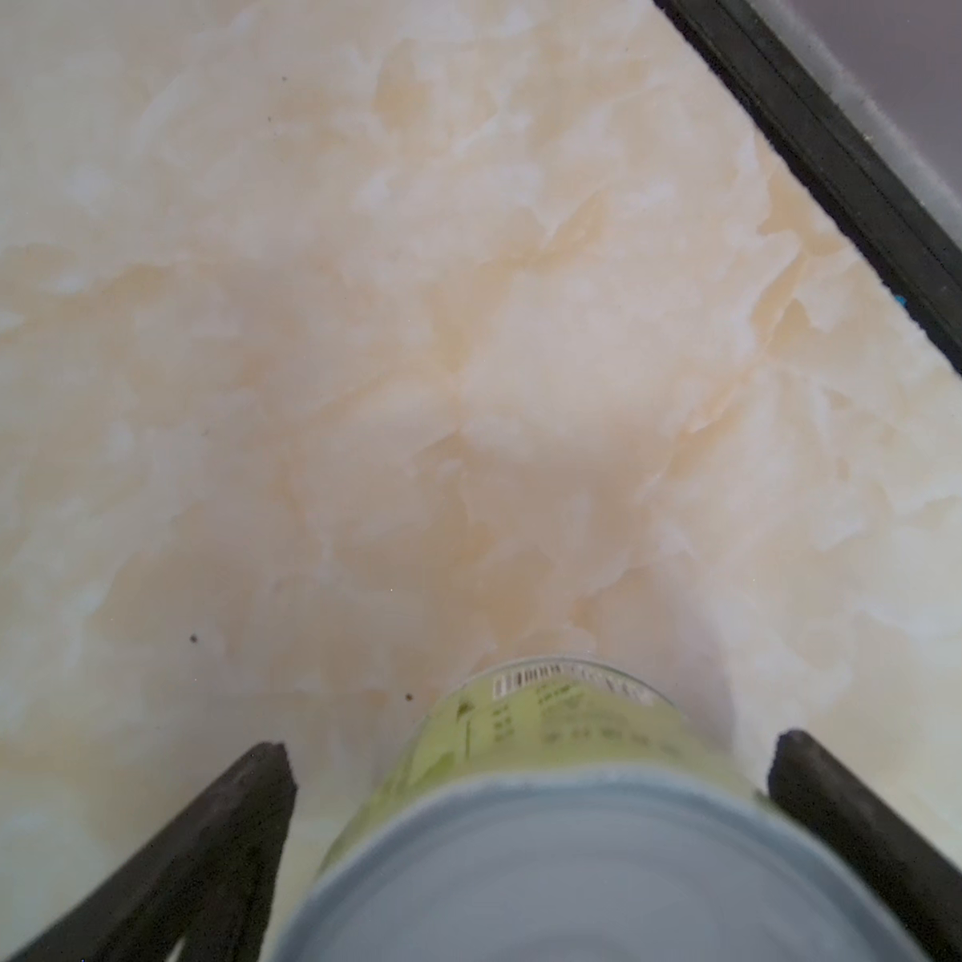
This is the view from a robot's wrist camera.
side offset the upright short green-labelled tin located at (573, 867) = 0.5 cm right
